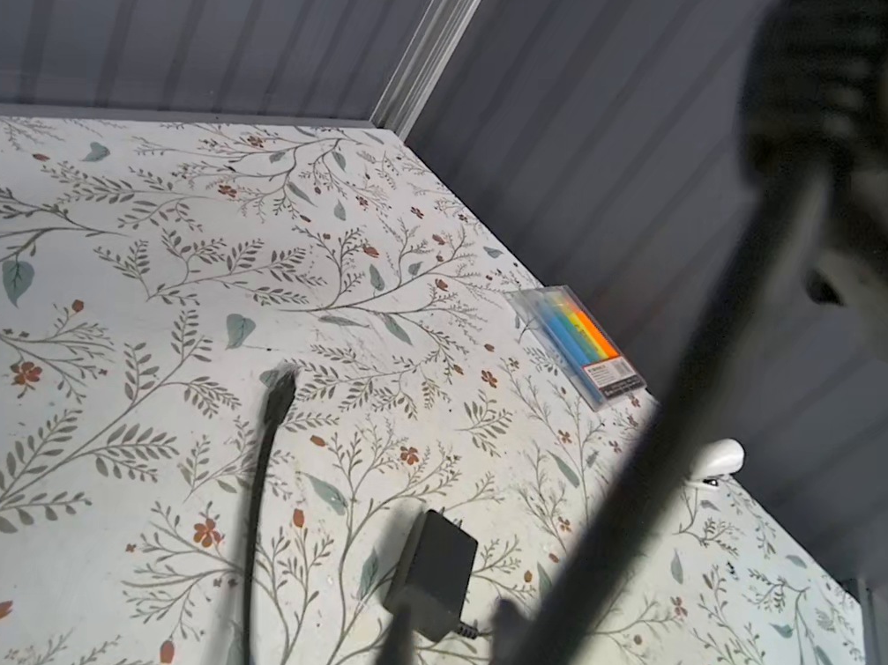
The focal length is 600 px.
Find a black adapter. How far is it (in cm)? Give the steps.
Position in the image: (438, 557)
Edges: (397, 562), (466, 587)
Size in pixels = sqrt((466 - 397)^2 + (587 - 562)^2) = 73 px
True size: about 3.9 cm
Depth = focal length * true size / size in pixels = 600 * 3.9 / 73 = 32.1 cm
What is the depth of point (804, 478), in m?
0.626
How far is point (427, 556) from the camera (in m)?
0.312
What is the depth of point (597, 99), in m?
0.660
